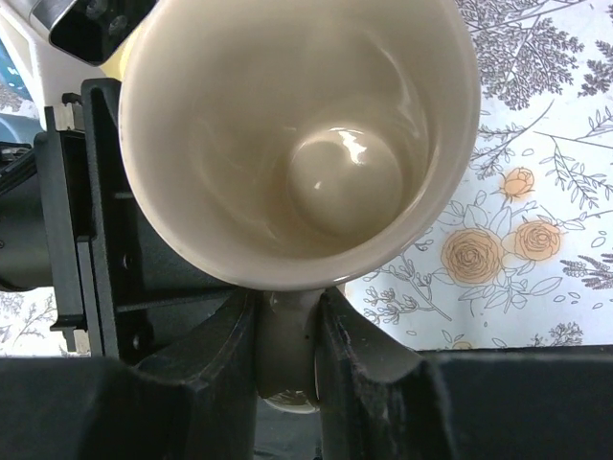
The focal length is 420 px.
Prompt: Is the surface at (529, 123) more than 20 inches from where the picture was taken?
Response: nope

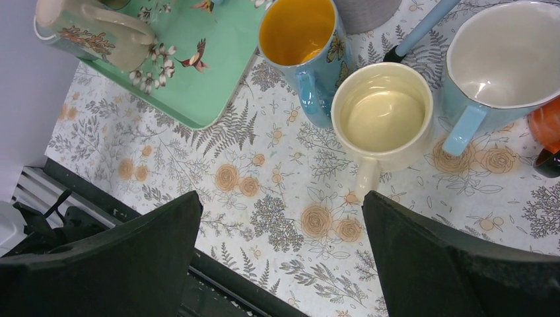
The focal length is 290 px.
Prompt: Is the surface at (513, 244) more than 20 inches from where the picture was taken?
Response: nope

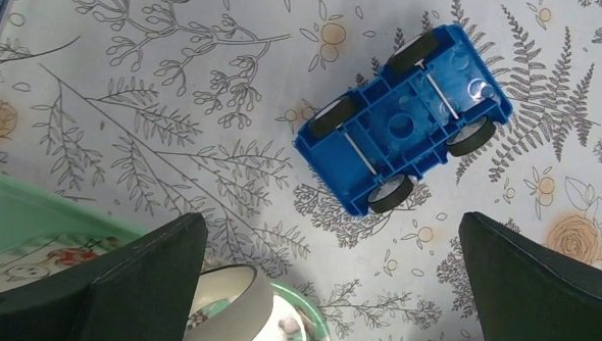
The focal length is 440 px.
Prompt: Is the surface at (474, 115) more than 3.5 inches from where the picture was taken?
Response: yep

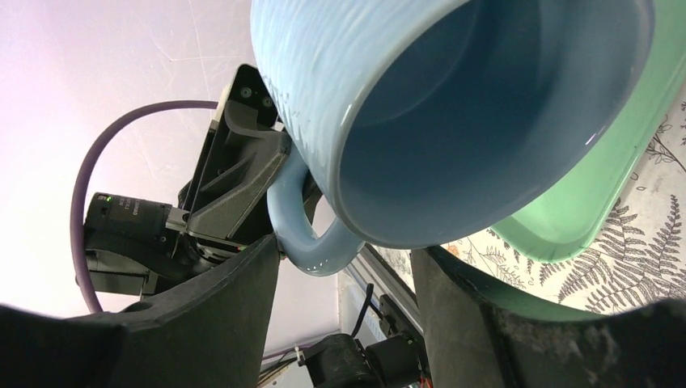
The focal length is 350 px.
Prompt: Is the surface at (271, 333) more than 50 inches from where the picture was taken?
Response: nope

